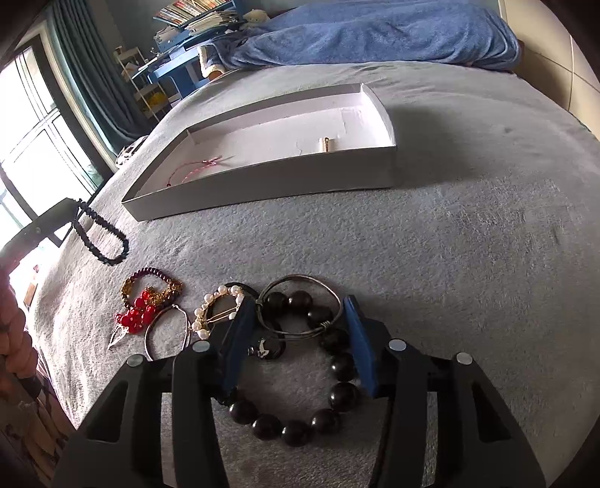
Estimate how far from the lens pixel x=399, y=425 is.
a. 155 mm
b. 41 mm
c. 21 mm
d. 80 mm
b. 41 mm
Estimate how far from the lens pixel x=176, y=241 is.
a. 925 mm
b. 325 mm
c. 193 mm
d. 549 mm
c. 193 mm
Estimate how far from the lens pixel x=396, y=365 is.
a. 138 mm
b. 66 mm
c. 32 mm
b. 66 mm
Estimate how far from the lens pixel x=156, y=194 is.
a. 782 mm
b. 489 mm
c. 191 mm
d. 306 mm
c. 191 mm
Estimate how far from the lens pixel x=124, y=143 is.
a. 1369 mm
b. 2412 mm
a. 1369 mm
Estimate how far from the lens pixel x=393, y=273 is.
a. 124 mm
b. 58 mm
a. 124 mm
